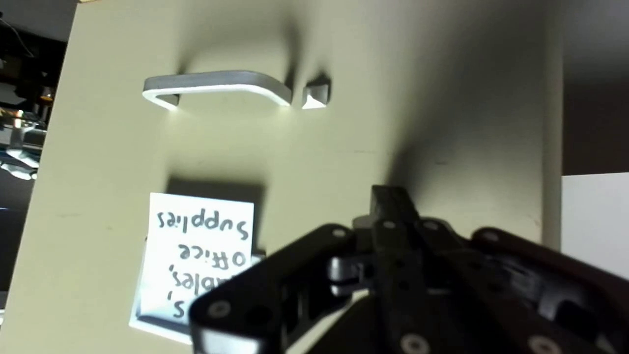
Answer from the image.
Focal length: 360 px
In this picture, how far from the camera is the surface at (x=346, y=275)?
0.119 m.
In this picture, how far from the camera is the surface at (x=555, y=308)?
0.105 m.
Give the depth of the surface at (x=361, y=271) relative to the camera.
0.120 m.
Tell me the distance from the camera to the surface at (x=545, y=279).
0.105 m.
what is distance of the surface at (x=501, y=250) to the camera
0.115 m.
Find the real distance, not the image one, between the surface at (x=500, y=248) and the surface at (x=361, y=271).
0.045 m.
